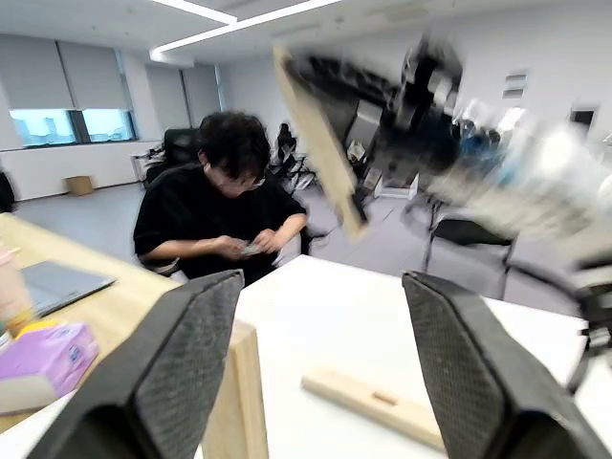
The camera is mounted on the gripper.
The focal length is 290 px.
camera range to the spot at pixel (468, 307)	7cm.
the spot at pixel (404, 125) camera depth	19cm.
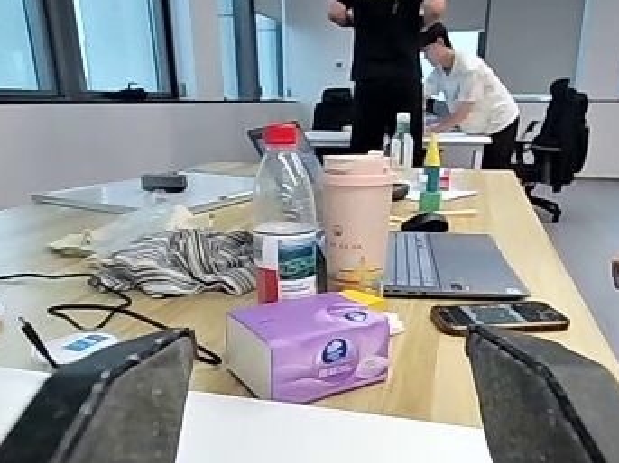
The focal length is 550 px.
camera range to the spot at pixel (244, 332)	49cm.
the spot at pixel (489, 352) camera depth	9cm.
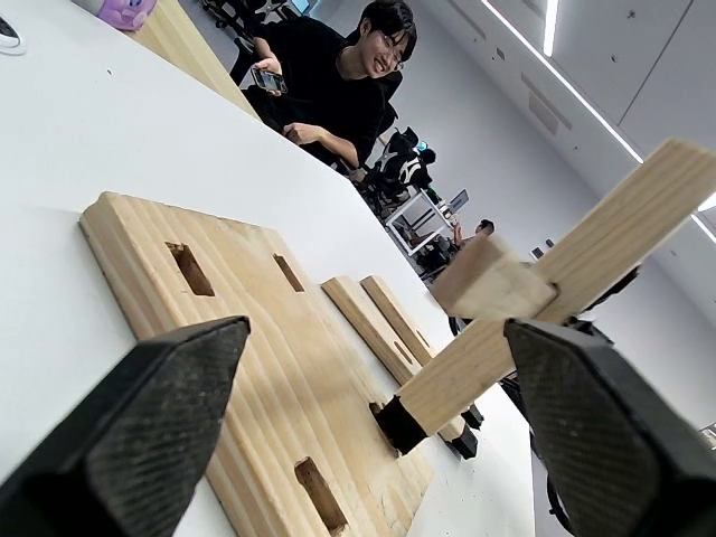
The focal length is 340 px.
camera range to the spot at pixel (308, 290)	28cm.
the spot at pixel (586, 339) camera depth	7cm.
